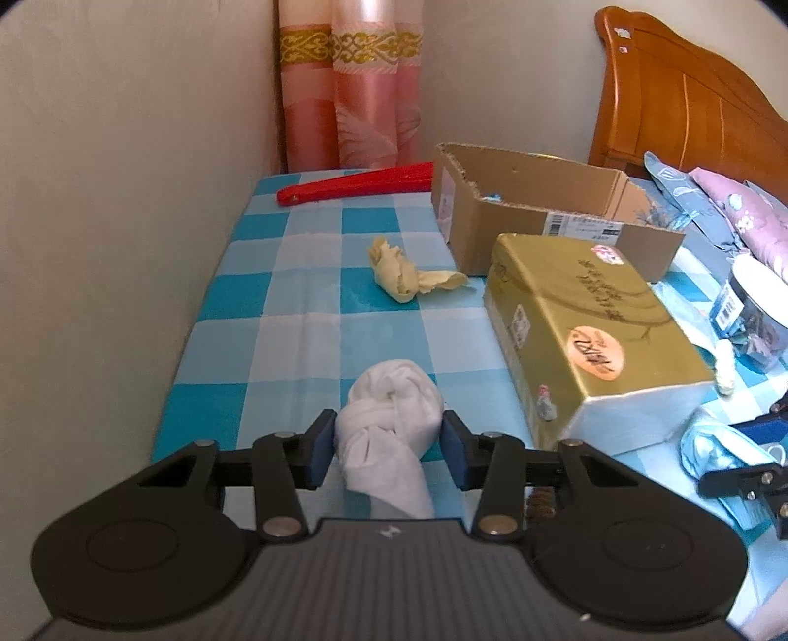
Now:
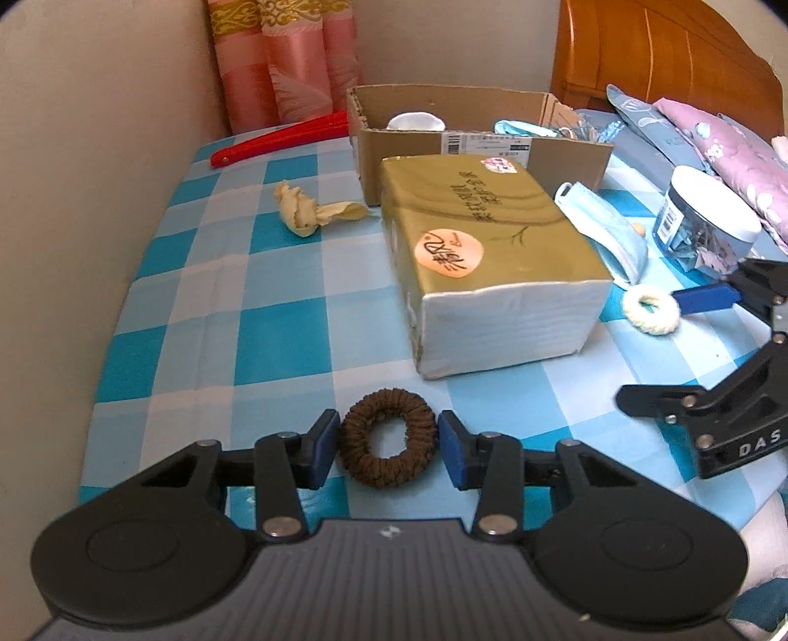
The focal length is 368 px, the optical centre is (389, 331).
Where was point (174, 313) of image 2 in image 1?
[254, 369]
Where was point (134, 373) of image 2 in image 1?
[207, 436]
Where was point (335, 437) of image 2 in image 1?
on the gripper
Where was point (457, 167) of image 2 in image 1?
[575, 254]
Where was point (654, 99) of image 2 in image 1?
[688, 168]
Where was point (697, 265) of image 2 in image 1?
[749, 351]
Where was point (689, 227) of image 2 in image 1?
[744, 314]
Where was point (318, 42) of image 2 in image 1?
[391, 86]
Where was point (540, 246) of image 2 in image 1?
[662, 349]
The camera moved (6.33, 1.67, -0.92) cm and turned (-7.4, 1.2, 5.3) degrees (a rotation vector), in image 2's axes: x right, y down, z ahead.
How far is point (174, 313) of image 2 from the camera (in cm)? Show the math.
Same point in image 1: (254, 369)
Lens distortion: too large to triangulate
Estimated depth ≈ 22.3 cm
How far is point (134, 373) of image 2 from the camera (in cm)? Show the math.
Same point in image 1: (207, 436)
Lens distortion: too large to triangulate
Estimated depth ≈ 19.2 cm
